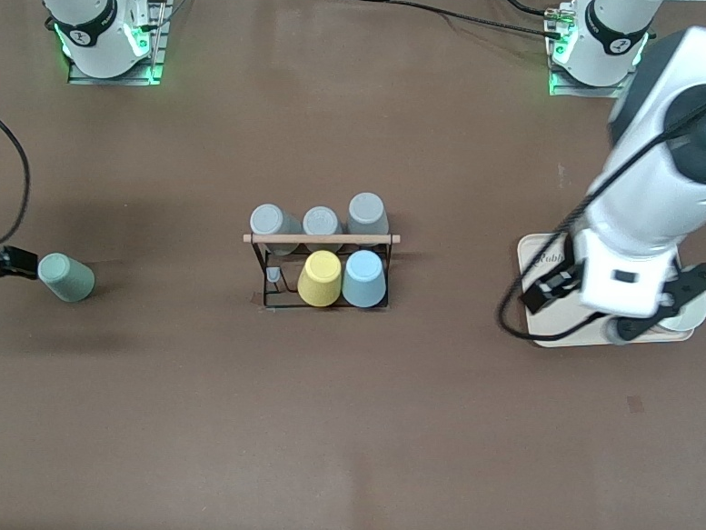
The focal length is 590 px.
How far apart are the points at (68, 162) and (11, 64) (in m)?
0.289
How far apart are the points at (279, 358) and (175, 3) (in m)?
0.844
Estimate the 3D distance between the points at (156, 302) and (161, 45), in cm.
59.8
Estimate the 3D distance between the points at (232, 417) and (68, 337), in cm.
34.1
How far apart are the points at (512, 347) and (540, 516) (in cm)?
28.9
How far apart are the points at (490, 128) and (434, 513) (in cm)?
76.1
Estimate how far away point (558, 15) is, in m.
1.260
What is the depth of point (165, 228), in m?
1.160
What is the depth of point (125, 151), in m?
1.215
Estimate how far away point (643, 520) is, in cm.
98.5
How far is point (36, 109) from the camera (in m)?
1.248
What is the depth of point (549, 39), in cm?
129.6
